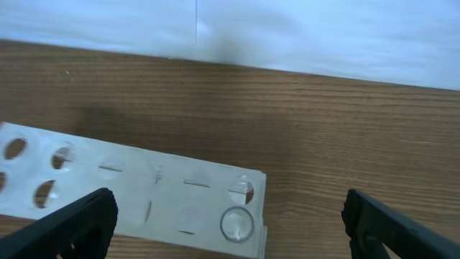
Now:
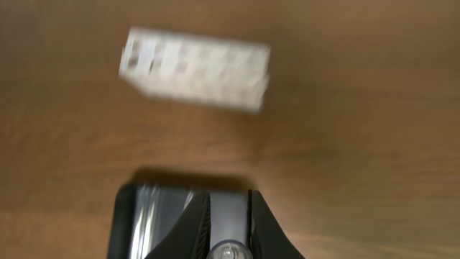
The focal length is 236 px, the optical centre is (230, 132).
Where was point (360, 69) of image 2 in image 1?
[366, 174]
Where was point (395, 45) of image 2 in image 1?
[399, 144]
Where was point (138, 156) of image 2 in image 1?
out of view
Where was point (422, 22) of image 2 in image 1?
[421, 119]
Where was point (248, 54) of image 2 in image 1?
[228, 171]
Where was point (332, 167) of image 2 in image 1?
out of view
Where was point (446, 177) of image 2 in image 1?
out of view
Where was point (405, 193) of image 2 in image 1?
out of view
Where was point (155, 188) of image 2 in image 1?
out of view
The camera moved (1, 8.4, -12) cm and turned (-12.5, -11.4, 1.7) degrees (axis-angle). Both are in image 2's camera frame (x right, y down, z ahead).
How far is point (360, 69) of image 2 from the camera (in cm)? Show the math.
Same point in image 1: (366, 174)
Lens distortion: small
Corrected for the turn = (366, 174) rotated by (12.5, 11.4, -1.7) degrees = (436, 119)
Disparity in x = 436 - 360 = 76 px
Pixels from centre = 436 - 230 = 206 px
Depth = (focal length × move right - pixels from centre × move ahead) / disparity = (236 × 1 - 206 × (-12)) / 76 = (236 - (-2472)) / 76 = 2708 / 76 = 35.6 cm
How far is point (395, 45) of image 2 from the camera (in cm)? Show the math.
Same point in image 1: (399, 144)
Lens distortion: small
Corrected for the turn = (399, 144) rotated by (12.5, 11.4, -1.7) degrees = (487, 82)
Disparity in x = 487 - 395 = 92 px
Pixels from centre = 487 - 230 = 257 px
Depth = (focal length × move right - pixels from centre × move ahead) / disparity = (236 × 1 - 257 × (-12)) / 92 = (236 - (-3084)) / 92 = 3320 / 92 = 36.1 cm
